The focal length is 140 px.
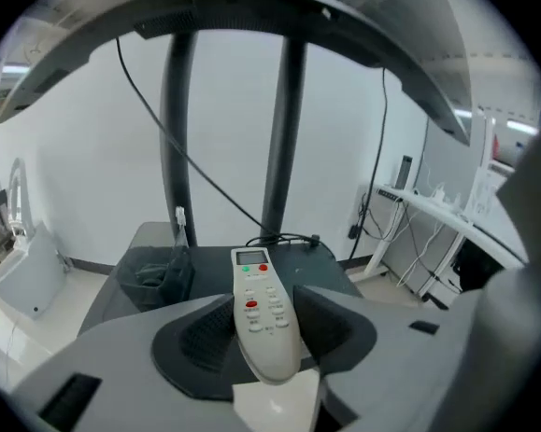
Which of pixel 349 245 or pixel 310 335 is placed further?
pixel 349 245

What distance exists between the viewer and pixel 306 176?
2.327 ft

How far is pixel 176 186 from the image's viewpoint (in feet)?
0.778

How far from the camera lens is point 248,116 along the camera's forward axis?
0.520 m

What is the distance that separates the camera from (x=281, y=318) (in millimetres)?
77

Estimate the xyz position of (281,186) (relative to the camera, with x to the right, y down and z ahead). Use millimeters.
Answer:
(22, -59, 276)

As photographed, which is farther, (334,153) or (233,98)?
(334,153)

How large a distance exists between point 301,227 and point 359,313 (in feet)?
2.642

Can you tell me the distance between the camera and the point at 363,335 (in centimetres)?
3.8

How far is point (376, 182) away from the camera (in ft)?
2.722

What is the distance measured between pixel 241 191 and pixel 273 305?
2.049 feet

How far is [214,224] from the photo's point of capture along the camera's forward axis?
2.298ft

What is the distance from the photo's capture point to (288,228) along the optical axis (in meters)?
0.822

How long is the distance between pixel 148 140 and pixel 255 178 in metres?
0.536

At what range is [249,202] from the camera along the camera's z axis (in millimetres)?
701

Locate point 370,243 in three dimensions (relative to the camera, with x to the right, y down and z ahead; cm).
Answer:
(86.2, 23.4, 106.7)

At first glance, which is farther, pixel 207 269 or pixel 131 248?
pixel 207 269

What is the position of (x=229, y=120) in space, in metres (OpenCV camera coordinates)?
(-0.166, -0.401, 0.511)

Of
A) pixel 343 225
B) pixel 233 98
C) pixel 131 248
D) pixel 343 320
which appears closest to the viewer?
pixel 343 320

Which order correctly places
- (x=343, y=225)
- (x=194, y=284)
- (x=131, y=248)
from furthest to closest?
(x=343, y=225) → (x=194, y=284) → (x=131, y=248)

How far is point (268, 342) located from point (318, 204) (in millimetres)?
802

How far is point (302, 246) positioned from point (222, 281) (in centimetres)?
19.5

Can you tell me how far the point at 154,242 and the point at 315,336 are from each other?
205 millimetres
